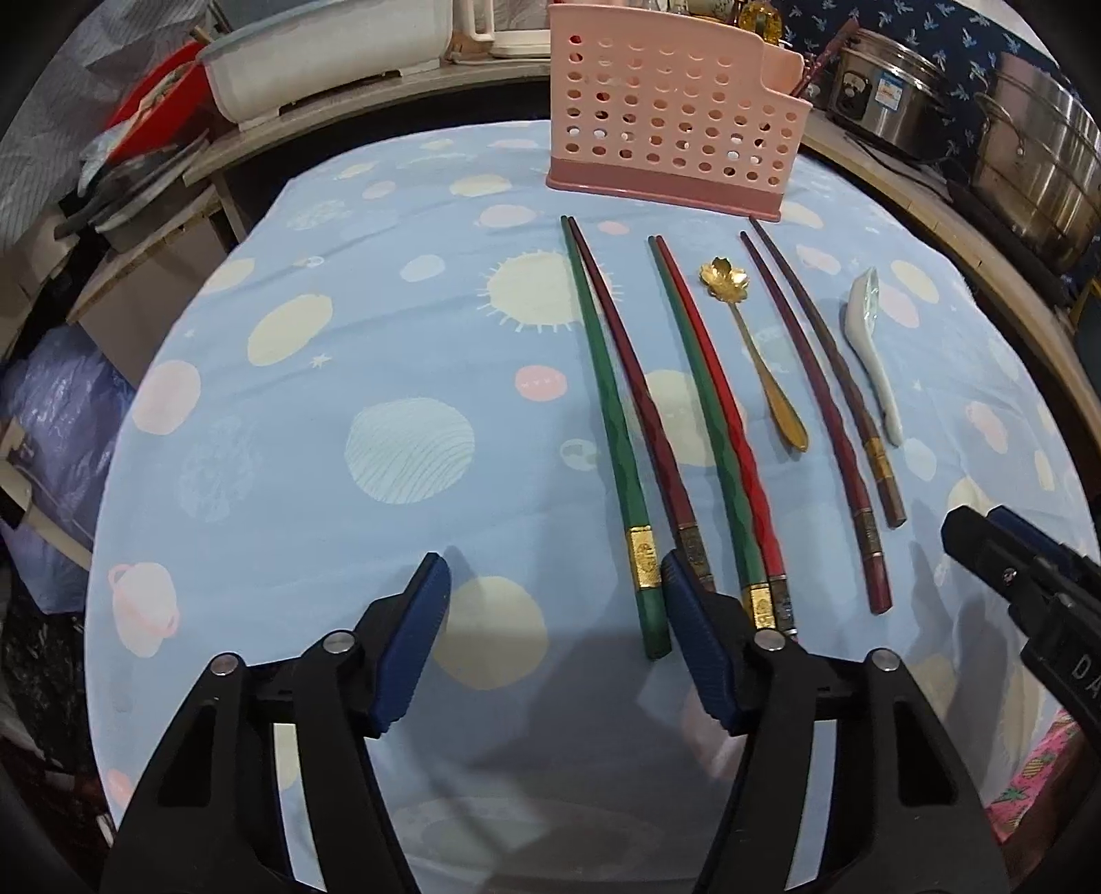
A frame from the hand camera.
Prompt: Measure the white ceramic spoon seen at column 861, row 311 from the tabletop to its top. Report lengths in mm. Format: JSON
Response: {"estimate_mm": 26}

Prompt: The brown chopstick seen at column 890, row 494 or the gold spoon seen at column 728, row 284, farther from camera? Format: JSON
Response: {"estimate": "gold spoon"}

